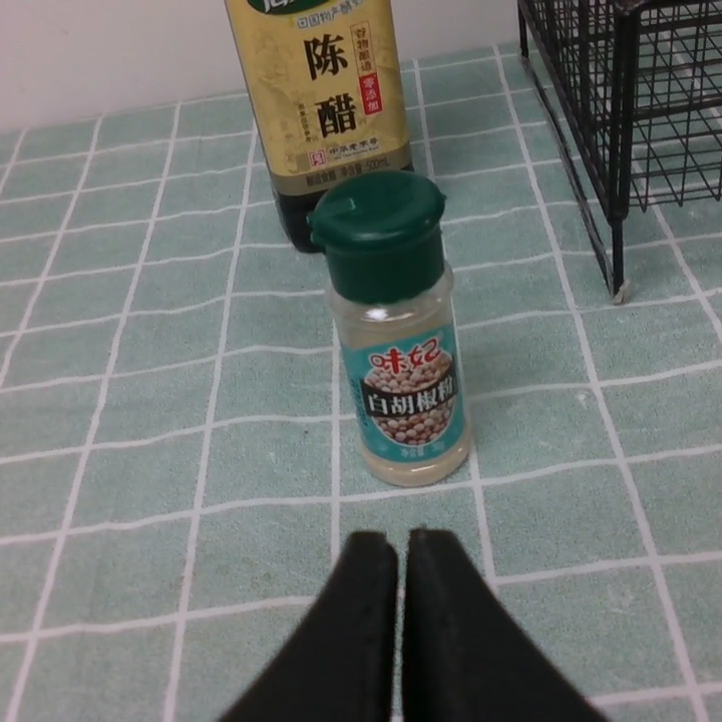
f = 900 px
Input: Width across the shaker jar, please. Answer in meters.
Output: 0.035 m
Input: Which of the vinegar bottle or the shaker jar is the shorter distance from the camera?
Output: The shaker jar
